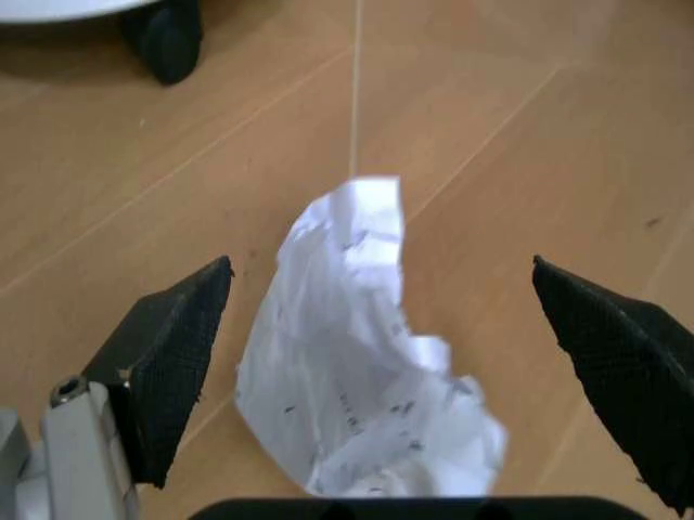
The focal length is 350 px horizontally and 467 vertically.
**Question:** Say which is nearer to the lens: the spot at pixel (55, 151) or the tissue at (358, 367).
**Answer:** tissue at (358, 367)

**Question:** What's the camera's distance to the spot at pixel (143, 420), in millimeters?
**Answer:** 72

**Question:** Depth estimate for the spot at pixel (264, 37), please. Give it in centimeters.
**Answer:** 35.4

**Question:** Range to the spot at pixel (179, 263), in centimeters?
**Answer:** 24.8

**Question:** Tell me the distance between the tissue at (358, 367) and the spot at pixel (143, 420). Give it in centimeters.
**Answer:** 9.6

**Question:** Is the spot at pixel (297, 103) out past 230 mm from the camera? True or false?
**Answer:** True.

